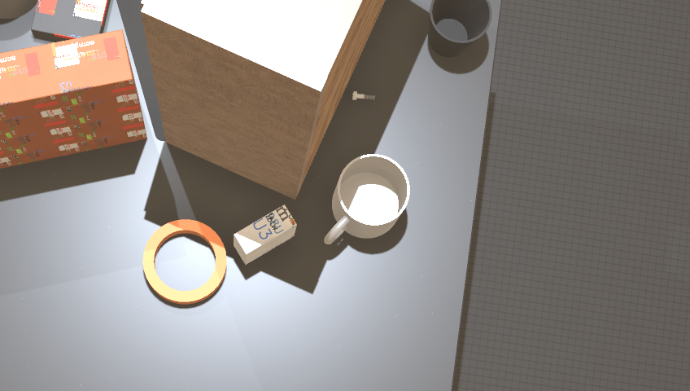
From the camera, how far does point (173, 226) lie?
178.4 cm

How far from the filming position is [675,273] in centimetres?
269.7

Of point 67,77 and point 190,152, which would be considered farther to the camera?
point 190,152

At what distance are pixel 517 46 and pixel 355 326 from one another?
3.613ft

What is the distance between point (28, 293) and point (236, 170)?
0.975ft

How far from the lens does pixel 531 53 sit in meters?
2.76

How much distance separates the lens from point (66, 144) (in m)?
1.76

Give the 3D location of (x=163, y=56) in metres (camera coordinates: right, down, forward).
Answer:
(-0.179, -0.137, 1.429)

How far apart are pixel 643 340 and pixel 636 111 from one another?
43.7cm

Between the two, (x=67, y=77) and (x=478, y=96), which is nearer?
(x=67, y=77)

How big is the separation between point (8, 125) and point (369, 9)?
0.42 metres

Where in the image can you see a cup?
[457,24]

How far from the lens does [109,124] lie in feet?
5.62

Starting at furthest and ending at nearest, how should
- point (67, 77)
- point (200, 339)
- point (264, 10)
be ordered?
point (200, 339) → point (67, 77) → point (264, 10)

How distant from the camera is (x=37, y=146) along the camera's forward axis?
68.38 inches

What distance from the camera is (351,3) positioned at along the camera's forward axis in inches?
52.31

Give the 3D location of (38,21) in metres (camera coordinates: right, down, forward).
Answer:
(-0.386, -0.219, 1.815)

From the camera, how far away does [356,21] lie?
5.229ft
